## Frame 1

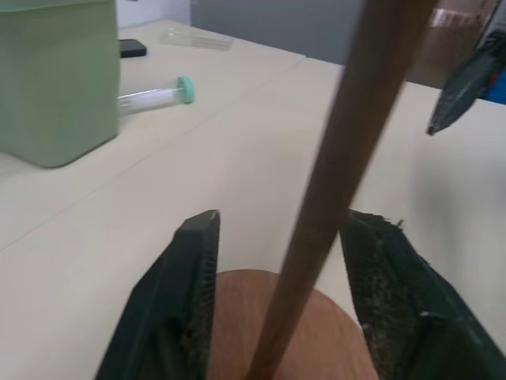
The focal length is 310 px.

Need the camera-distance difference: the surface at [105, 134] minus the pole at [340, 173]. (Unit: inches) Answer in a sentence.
The additional distance from the camera to the surface at [105, 134], beyond the pole at [340, 173], is 9.7 inches.
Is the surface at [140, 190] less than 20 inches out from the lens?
Yep
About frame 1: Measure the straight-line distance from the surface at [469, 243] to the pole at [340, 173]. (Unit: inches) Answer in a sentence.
Between the surface at [469, 243] and the pole at [340, 173], the distance is 10.0 inches.
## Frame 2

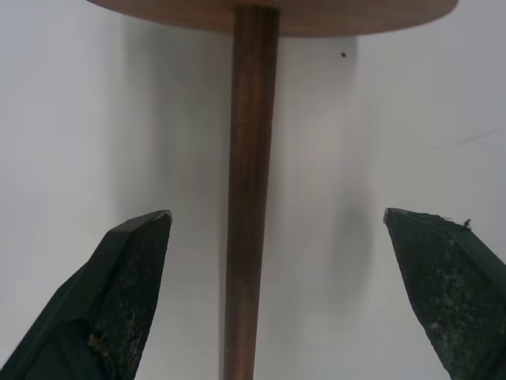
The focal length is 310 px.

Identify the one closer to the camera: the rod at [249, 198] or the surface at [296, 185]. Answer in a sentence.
Of the rod at [249, 198] and the surface at [296, 185], the lower depth value goes to the rod at [249, 198].
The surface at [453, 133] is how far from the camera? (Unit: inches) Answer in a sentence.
In camera coordinates, the surface at [453, 133] has a depth of 4.9 inches.
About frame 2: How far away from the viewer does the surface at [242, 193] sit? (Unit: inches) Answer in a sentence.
The range from the camera to the surface at [242, 193] is 3.5 inches.
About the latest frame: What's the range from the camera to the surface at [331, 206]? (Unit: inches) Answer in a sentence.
Along the camera's viewing axis, the surface at [331, 206] is 5.3 inches out.
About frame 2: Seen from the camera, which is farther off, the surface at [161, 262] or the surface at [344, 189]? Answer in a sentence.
Given the surface at [161, 262] and the surface at [344, 189], the farther one from the lens is the surface at [344, 189].
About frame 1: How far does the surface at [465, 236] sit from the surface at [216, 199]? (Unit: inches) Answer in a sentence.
The distance from the surface at [216, 199] to the surface at [465, 236] is 8.5 inches.
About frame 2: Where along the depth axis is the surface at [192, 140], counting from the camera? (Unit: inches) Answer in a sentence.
Along the camera's viewing axis, the surface at [192, 140] is 5.1 inches out.
